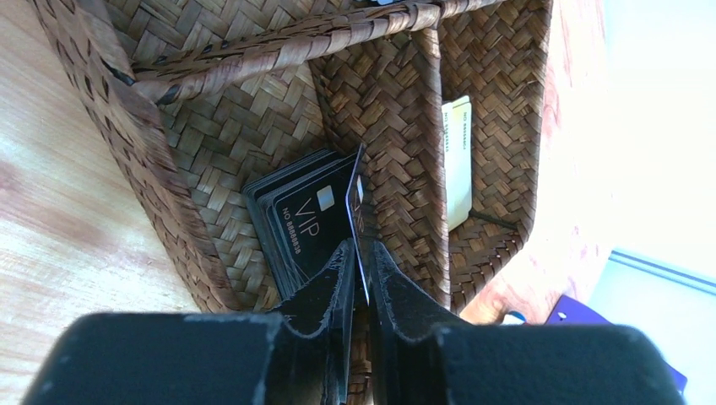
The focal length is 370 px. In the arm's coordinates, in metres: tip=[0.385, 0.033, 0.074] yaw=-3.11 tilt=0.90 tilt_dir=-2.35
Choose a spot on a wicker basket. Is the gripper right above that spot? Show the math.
Wicker basket: at (304, 79)
Where the gripper would land: (311, 225)
Error right in the picture ≈ 0.016 m
Error up in the picture ≈ 0.066 m
Picture right, in the arm's axes = (cos(yaw), sin(yaw)) = (cos(-3.11), sin(-3.11)) = (-1.000, -0.032)
Picture up, in the arm's axes = (-sin(yaw), cos(yaw)) = (0.032, -1.000)
Move = error right * picture right + error up * picture up = 0.016 * (-1.000, -0.032) + 0.066 * (0.032, -1.000) = (-0.014, -0.067) m
New position = tip + move = (0.385, 0.033) + (-0.014, -0.067) = (0.371, -0.034) m
Distance to move = sqrt((-0.014)^2 + (-0.067)^2) = 0.068 m
Lined up (within 0.02 m)? 0.068 >= 0.02, so no
